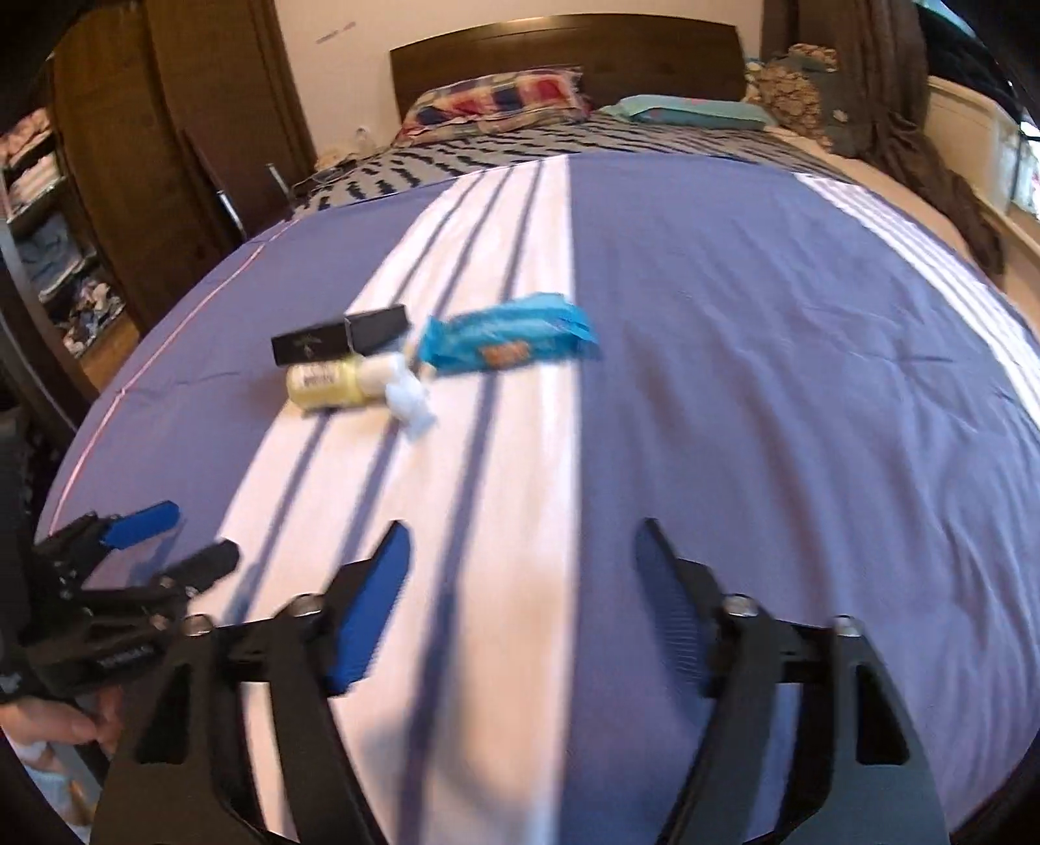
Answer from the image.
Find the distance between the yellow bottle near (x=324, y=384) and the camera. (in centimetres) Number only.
21.9
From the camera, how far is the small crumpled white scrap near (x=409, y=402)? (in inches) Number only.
7.8
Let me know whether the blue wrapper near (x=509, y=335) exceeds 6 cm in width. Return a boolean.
false
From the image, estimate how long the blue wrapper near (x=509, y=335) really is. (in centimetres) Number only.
10.2
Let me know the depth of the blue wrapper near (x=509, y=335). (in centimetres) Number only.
21.6
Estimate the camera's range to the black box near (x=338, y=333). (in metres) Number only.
0.212
